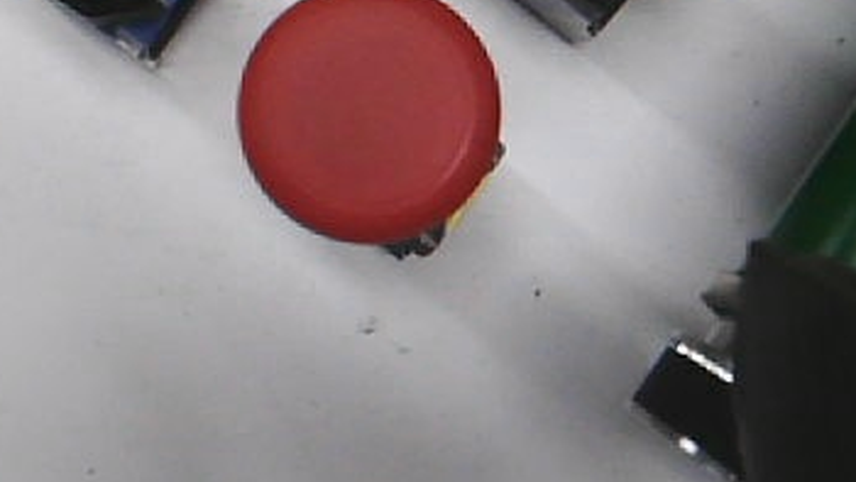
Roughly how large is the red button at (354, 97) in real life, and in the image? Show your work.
Actual size: about 3.7 cm
Opposite edges: (277, 20), (460, 204)
Apparent size = sqrt((460 - 277)^2 + (204 - 20)^2) = 260 px
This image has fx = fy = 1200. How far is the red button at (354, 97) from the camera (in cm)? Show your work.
Depth = focal length * actual size / apparent size = 1200 * 3.7 / 260 = 17.1 cm
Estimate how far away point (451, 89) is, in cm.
17.2
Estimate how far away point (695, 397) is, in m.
0.168
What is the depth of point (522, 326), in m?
0.236
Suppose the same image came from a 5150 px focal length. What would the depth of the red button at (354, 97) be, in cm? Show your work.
Depth = focal length * actual size / apparent size = 5150 * 3.7 / 260 = 73.3 cm
